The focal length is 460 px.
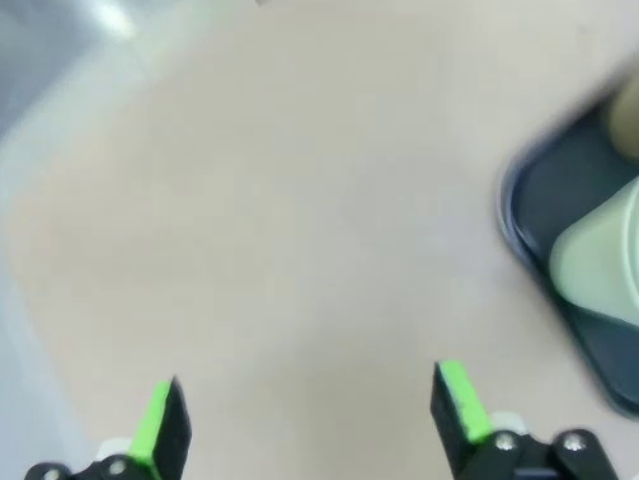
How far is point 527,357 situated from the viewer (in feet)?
1.063

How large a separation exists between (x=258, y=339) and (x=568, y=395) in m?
0.256

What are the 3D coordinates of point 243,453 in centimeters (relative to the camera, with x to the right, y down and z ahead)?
(-6.3, 18.3, 36.0)

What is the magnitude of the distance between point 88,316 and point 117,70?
138.9 cm

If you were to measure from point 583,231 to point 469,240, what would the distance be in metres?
0.099

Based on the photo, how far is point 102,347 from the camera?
1.302 ft

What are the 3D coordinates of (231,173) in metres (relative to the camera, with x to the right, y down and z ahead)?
(-0.075, -0.057, 0.388)

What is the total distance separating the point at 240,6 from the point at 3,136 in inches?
67.90

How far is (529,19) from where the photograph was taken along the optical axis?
348mm

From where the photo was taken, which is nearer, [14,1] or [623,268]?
[623,268]

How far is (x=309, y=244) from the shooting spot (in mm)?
367

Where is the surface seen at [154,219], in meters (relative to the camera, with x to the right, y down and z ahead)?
(-0.150, -0.018, 0.398)

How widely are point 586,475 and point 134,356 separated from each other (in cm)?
38.8

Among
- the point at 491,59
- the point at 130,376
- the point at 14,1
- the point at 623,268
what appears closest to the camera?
the point at 623,268

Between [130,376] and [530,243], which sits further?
[130,376]

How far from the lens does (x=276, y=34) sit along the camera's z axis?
396 millimetres

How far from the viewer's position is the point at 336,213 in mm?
365

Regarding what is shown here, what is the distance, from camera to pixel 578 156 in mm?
328

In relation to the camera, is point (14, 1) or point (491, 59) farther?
point (14, 1)

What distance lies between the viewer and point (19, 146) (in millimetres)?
1547

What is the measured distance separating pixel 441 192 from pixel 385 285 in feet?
0.277

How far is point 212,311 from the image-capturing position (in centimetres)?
37.8

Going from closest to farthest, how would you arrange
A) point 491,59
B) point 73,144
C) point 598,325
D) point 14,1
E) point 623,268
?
point 623,268, point 598,325, point 491,59, point 73,144, point 14,1
